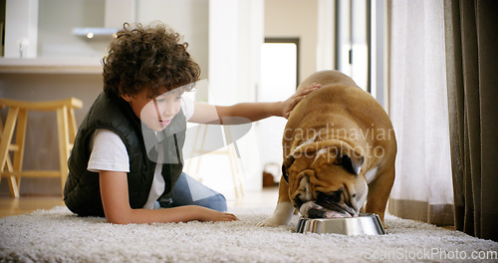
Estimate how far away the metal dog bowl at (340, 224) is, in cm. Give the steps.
Edges: (296, 226), (381, 223)
True size ≈ 21.4 cm
Size in pixels = √((381 − 296)² + (226 − 223)²) = 85 px
Focal length ≈ 440 px
Distance from the camera = focal length × true size / size in pixels = 440 × 21.4 / 85 = 110.8 cm
